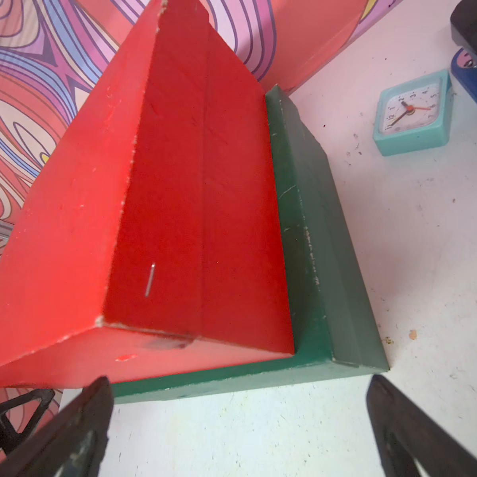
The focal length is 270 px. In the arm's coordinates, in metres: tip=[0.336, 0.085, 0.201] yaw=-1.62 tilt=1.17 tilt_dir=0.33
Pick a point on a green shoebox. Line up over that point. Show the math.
Green shoebox: at (338, 343)
Spot straight below the gripper: (394, 407)
Gap right in the picture ≈ 0.006 m, after correcting for the viewing angle (in raw pixels, the point is left of the landing spot)
Gap up in the picture ≈ 0.027 m
Picture right, in the arm's axes = (cos(yaw), sin(yaw)) = (cos(-1.62), sin(-1.62)) = (-0.049, -0.999)
Picture up, in the arm's axes = (-sin(yaw), cos(yaw)) = (0.999, -0.049)
Move = gap right × picture right + gap up × picture up = 0.006 × (-0.049, -0.999) + 0.027 × (0.999, -0.049) = (0.027, -0.007) m
Goal = tip + move = (0.336, 0.085) + (0.027, -0.007) = (0.363, 0.078) m
Length of the move = √(0.027² + (-0.007)²) = 0.028 m
Lined up before moving (within 0.02 m)? 0.028 ≥ 0.02, so no
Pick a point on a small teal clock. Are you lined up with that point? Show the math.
Small teal clock: at (414, 108)
Spot straight below the gripper: (394, 407)
Gap right in the picture ≈ 0.094 m
Gap up in the picture ≈ 0.238 m
Picture right, in the arm's axes = (cos(yaw), sin(yaw)) = (cos(-1.62), sin(-1.62)) = (-0.049, -0.999)
Picture up, in the arm's axes = (-sin(yaw), cos(yaw)) = (0.999, -0.049)
Move = gap right × picture right + gap up × picture up = 0.094 × (-0.049, -0.999) + 0.238 × (0.999, -0.049) = (0.233, -0.106) m
Goal = tip + move = (0.336, 0.085) + (0.233, -0.106) = (0.569, -0.021) m
Length of the move = √(0.233² + (-0.106)²) = 0.256 m
Lined up (within 0.02 m)? 0.256 ≥ 0.02, so no
